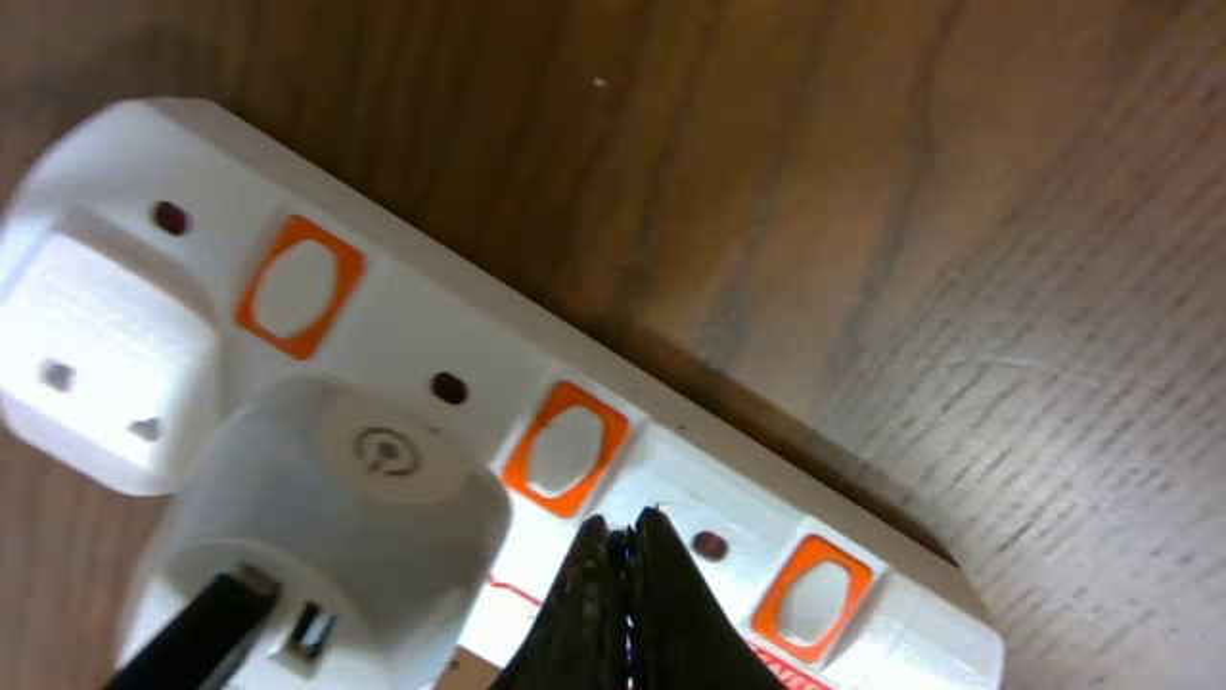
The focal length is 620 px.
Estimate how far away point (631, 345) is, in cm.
12.6
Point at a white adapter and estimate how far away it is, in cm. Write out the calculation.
Location: (338, 499)
Opposite edges: (176, 498), (462, 624)
Size in pixels = sqrt((462 - 176)^2 + (624 - 498)^2) = 313 px
Physical size: about 4.3 cm
Distance = focal length * physical size / size in pixels = 620 * 4.3 / 313 = 8.5 cm
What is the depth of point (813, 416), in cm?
12.7
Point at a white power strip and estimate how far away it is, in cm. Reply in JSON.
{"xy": [198, 257], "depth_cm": 10.3}
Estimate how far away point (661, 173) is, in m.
0.114
